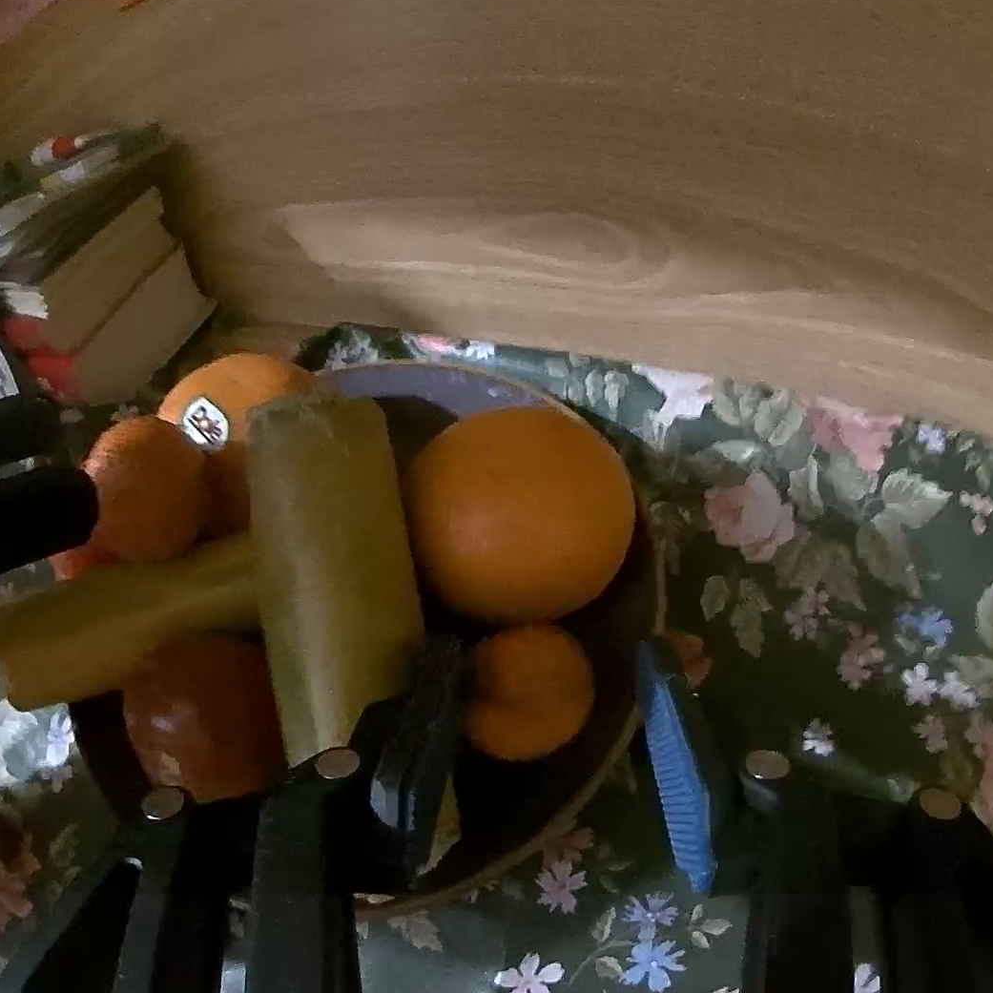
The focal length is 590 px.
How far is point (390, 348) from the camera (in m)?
0.248
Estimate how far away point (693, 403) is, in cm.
21.9
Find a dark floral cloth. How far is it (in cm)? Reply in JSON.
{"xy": [899, 604], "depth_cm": 17.6}
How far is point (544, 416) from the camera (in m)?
0.154
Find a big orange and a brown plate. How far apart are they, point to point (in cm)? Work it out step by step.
Big orange: at (517, 501), depth ≈ 13.5 cm
Brown plate: at (517, 806), depth ≈ 12.5 cm
Gap across the image ≈ 7.1 cm
Depth gap = 13.5 − 12.5 = 1.0 cm
Total distance = √(gap across the image² + depth gap²) = √(7.1² + 1.0²) = 7.2 cm
